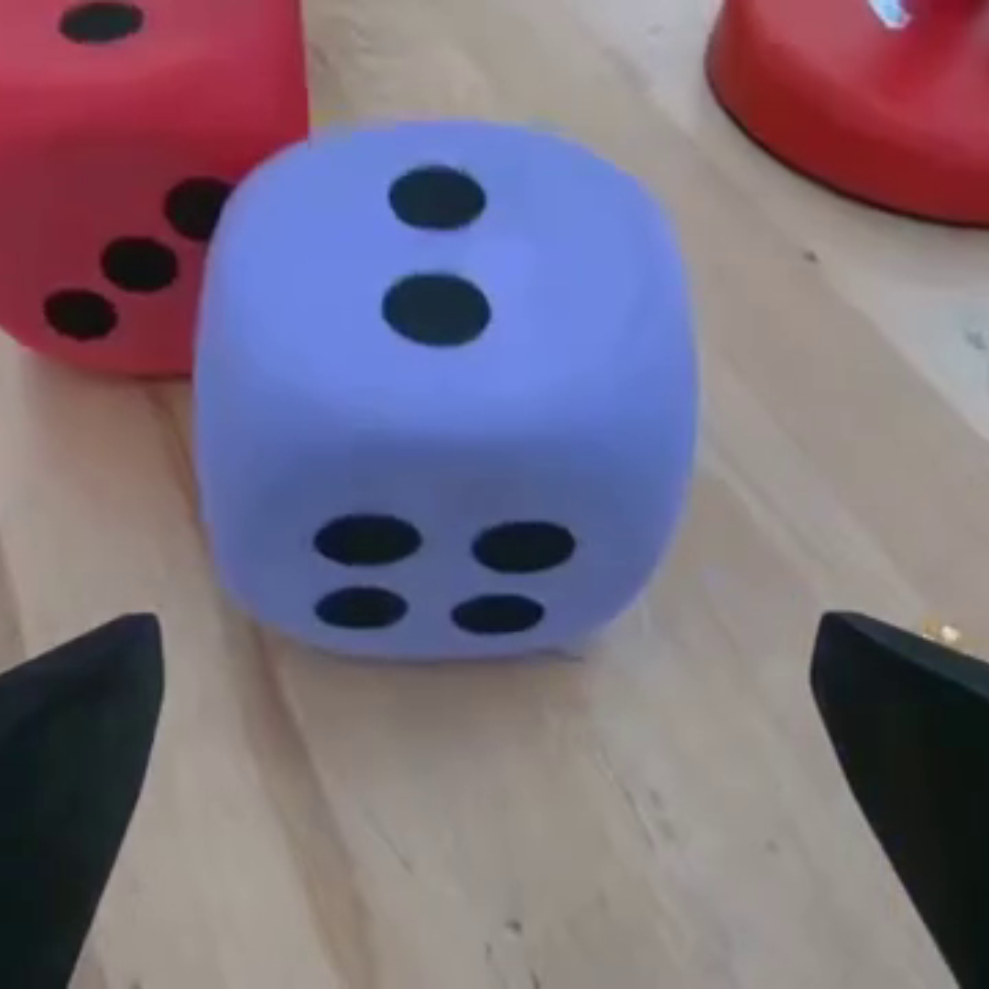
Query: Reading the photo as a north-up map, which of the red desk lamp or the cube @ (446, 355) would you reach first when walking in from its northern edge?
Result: The red desk lamp.
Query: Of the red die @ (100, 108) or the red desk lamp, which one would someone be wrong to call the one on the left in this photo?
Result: The red desk lamp.
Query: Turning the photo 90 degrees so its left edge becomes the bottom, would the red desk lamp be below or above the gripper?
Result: Above.
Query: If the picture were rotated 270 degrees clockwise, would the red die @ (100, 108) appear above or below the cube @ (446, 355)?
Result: Below.
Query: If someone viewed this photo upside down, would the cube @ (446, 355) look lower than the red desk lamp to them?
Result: No.
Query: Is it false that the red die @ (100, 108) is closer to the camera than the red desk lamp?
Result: No.
